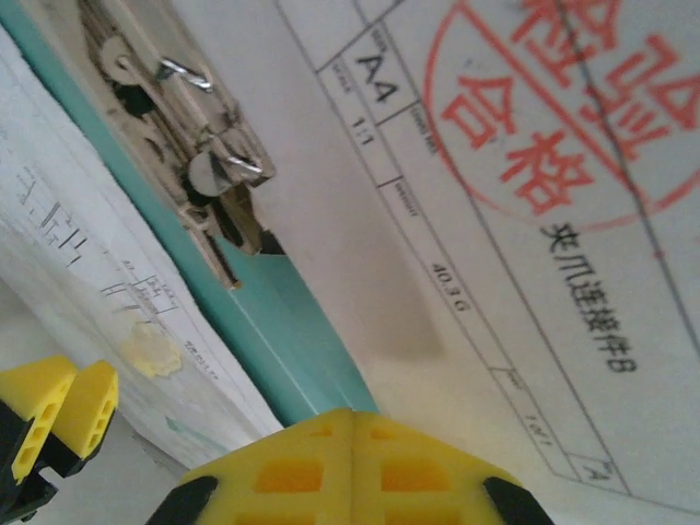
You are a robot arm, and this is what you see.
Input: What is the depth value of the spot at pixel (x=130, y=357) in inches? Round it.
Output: 10
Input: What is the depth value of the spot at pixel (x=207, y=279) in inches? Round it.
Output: 5
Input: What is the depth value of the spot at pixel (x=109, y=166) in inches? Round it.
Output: 5
